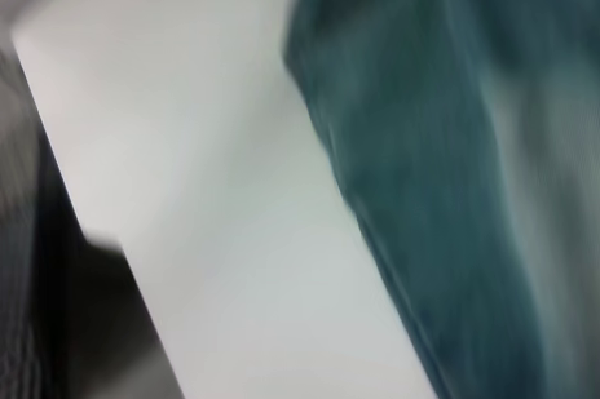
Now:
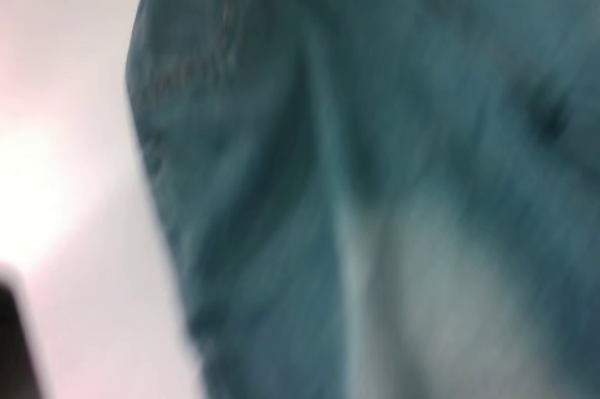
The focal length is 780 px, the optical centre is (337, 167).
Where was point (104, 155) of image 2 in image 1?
[193, 138]
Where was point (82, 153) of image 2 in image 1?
[172, 137]
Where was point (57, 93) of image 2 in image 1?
[145, 84]
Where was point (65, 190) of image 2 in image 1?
[159, 172]
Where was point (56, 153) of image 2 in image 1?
[148, 138]
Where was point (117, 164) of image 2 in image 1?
[206, 145]
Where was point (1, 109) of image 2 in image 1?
[93, 102]
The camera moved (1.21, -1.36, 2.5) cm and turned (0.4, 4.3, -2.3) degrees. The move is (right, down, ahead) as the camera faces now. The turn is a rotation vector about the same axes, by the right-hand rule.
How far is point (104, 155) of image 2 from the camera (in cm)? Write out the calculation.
Match in image 1: (193, 138)
Lens distortion: small
With the camera's turn undone = (193, 138) rotated by (-0.4, -4.3, 2.3) degrees = (133, 136)
Parallax in x = 133 - 104 = 29 px
Pixels from centre = 133 - 337 = -204 px
Depth = (focal length × move right - pixels from centre × move ahead) / parallax = (780 × 1.21 - (-204) × 2.5) / 29 = (943.8 - (-510)) / 29 = 1453.8 / 29 = 50.1 cm
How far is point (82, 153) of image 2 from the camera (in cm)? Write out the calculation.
Match in image 1: (172, 137)
Lens distortion: small
With the camera's turn undone = (172, 137) rotated by (-0.4, -4.3, 2.3) degrees = (111, 134)
Parallax in x = 111 - 82 = 29 px
Pixels from centre = 111 - 337 = -226 px
Depth = (focal length × move right - pixels from centre × move ahead) / parallax = (780 × 1.21 - (-226) × 2.5) / 29 = (943.8 - (-565)) / 29 = 1508.8 / 29 = 52.0 cm
